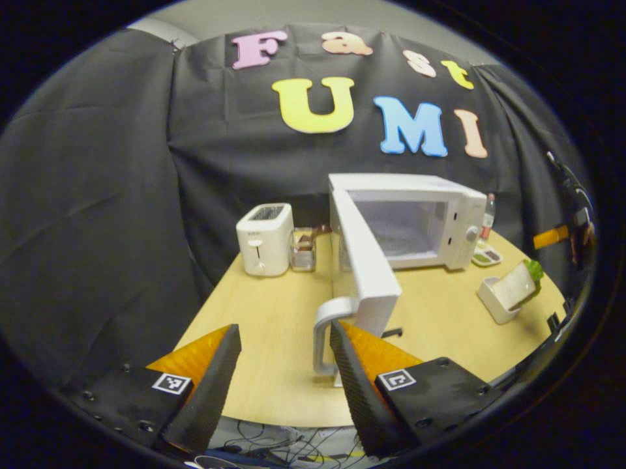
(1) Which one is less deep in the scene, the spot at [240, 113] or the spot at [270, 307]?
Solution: the spot at [270, 307]
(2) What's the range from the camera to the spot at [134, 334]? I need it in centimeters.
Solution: 48.5 centimeters
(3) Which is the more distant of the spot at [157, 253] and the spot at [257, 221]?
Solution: the spot at [157, 253]
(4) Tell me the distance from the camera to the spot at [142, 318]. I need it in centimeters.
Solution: 54.2 centimeters
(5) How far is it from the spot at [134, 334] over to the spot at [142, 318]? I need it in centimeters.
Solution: 9.0 centimeters
